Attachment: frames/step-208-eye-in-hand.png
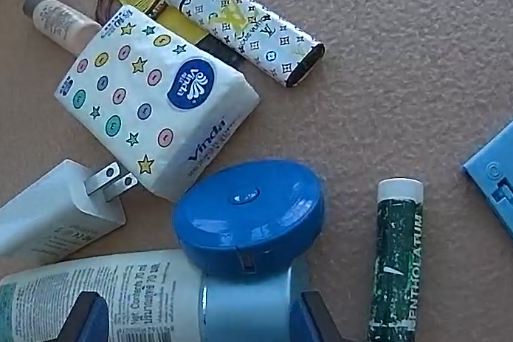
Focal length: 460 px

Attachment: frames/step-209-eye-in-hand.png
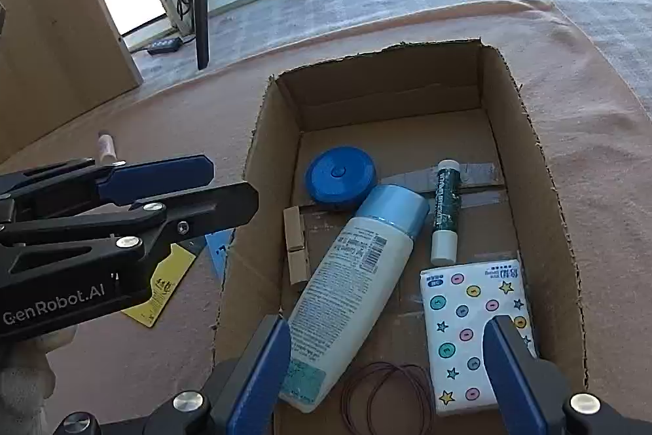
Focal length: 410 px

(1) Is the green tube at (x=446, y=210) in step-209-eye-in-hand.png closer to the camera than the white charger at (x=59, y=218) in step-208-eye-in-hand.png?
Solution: nope
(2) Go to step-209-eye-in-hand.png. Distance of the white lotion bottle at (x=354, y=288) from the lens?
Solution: approx. 20.6 centimetres
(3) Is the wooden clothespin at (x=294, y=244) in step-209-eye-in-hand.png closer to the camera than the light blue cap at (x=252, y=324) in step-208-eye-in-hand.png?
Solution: nope
